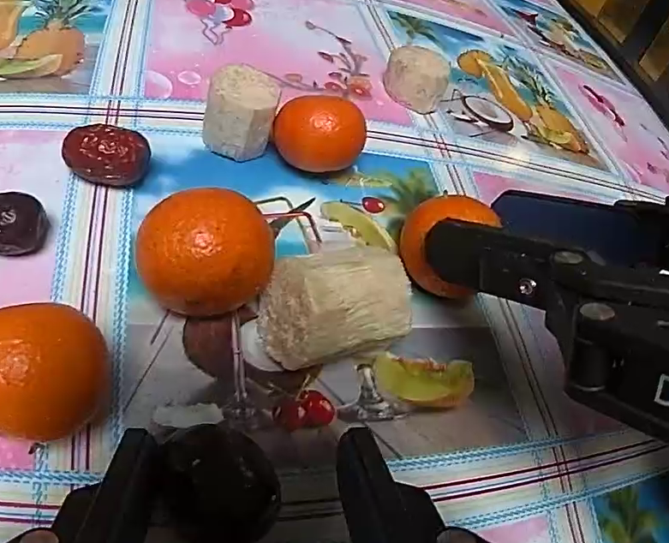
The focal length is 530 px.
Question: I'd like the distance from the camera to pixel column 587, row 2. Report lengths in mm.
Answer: About 1265 mm.

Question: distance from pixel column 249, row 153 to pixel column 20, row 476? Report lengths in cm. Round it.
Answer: About 13 cm.

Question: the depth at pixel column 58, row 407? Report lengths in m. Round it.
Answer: About 0.10 m.

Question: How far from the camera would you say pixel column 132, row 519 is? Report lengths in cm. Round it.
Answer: About 8 cm.

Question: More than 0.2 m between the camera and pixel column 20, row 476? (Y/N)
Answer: N.

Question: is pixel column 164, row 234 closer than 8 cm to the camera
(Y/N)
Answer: N.

